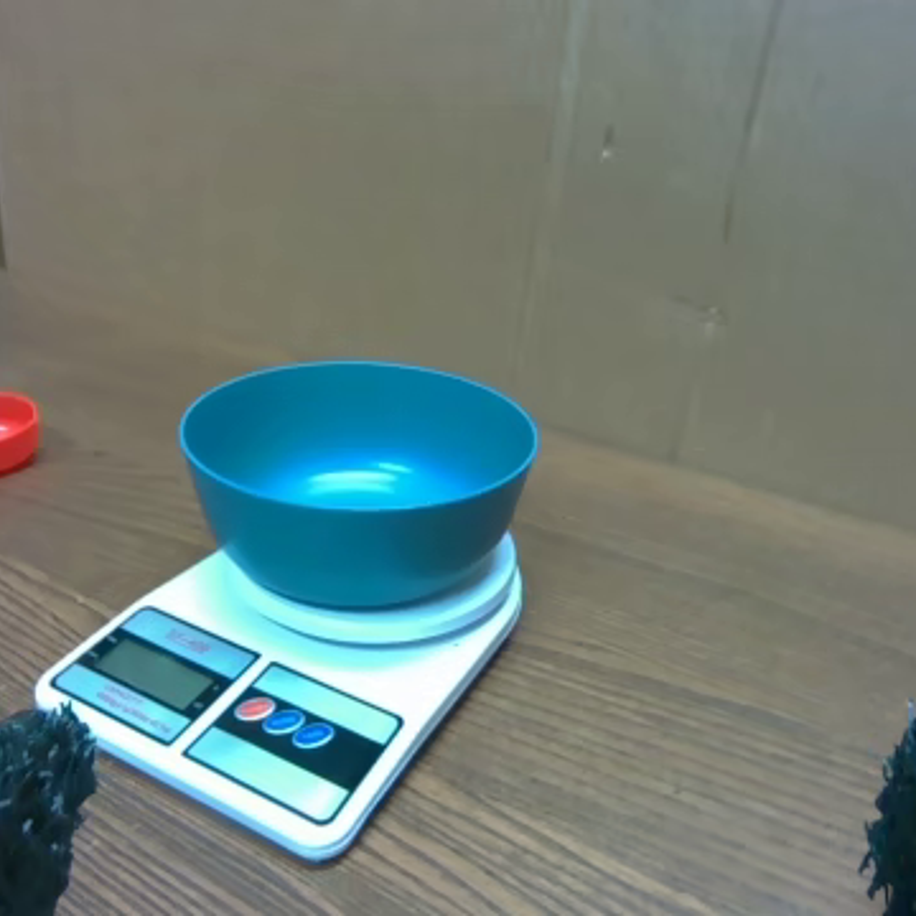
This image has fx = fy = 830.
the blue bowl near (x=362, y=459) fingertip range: 386mm.
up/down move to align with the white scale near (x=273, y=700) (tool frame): Down: 160mm.
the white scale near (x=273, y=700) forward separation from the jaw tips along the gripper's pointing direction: 192mm.
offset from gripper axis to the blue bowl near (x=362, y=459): Left: 78mm, down: 127mm.
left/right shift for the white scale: Left: 91mm.
